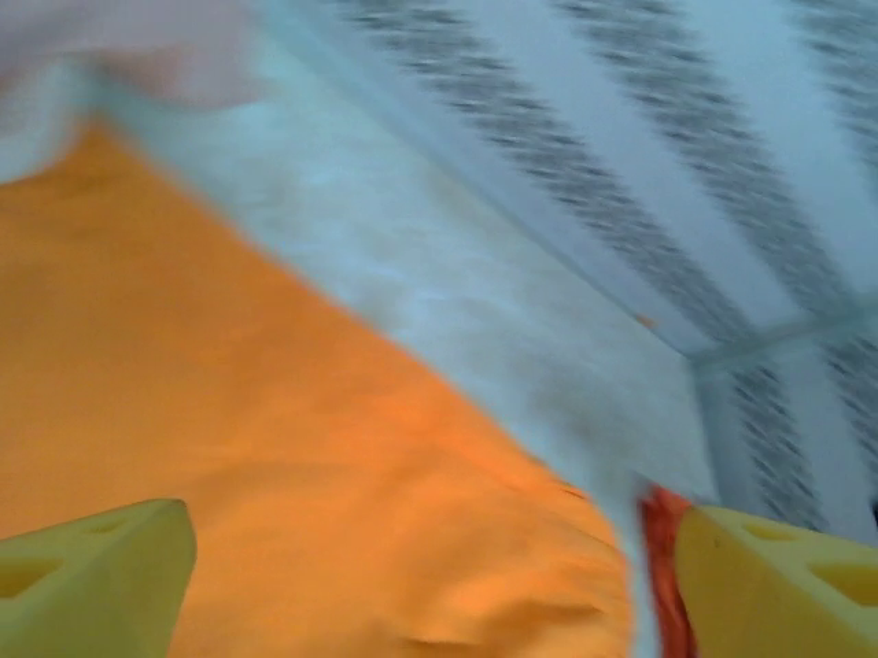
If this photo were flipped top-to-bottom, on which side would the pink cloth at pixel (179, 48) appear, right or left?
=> Left
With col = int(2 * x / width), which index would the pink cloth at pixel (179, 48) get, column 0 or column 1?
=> Column 0
